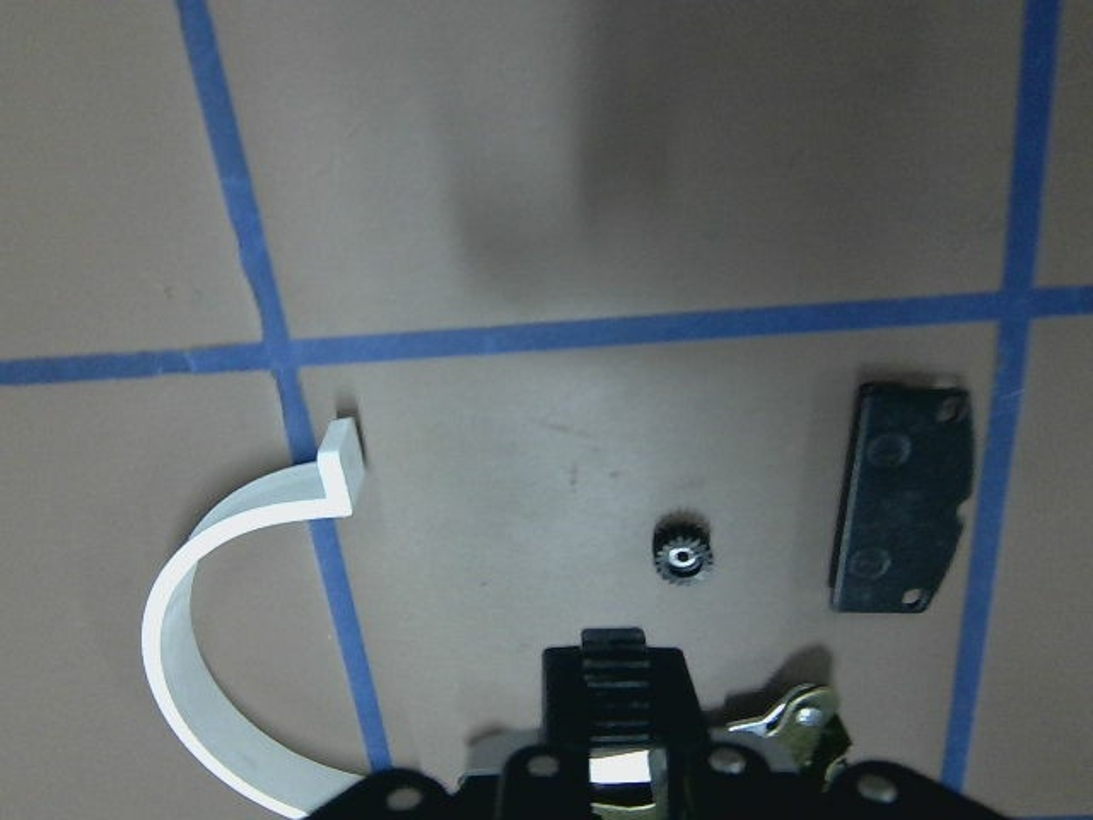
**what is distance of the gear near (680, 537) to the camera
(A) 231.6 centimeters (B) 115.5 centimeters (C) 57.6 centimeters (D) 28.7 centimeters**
(D) 28.7 centimeters

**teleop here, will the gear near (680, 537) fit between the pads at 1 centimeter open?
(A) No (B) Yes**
(A) No

